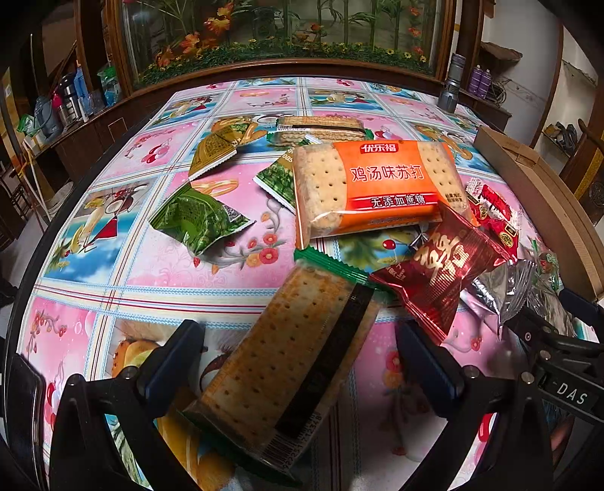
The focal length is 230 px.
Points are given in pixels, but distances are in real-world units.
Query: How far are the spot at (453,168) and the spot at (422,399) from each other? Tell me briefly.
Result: About 0.144 meters, straight-line.
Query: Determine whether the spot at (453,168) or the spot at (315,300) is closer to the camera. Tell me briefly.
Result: The spot at (315,300), it seems.
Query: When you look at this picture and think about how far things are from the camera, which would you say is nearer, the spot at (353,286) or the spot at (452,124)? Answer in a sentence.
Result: The spot at (353,286) is nearer.
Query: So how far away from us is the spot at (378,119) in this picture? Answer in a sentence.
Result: That's 0.283 meters.
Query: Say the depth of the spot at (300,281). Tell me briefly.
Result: 0.110 meters.
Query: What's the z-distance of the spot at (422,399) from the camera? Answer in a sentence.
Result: I'd estimate 0.089 meters.
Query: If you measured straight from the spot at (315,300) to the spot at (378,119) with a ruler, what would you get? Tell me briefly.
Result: Just about 0.300 meters.
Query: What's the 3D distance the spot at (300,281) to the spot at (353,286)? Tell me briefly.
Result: Just about 0.025 meters.
